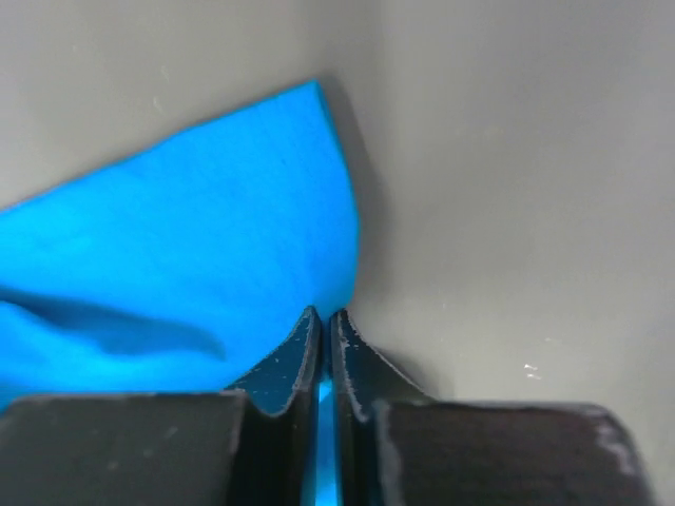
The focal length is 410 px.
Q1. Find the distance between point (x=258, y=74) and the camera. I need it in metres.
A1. 0.13 m.

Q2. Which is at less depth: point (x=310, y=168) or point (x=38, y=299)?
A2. Point (x=310, y=168).

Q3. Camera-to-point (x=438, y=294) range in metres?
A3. 0.15 m.

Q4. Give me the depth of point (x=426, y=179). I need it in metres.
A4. 0.13 m.

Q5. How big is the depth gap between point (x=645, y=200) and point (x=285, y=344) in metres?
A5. 0.02 m.

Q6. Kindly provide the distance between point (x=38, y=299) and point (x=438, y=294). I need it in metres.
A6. 0.16 m.

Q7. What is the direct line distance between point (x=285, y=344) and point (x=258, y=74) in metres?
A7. 0.08 m.

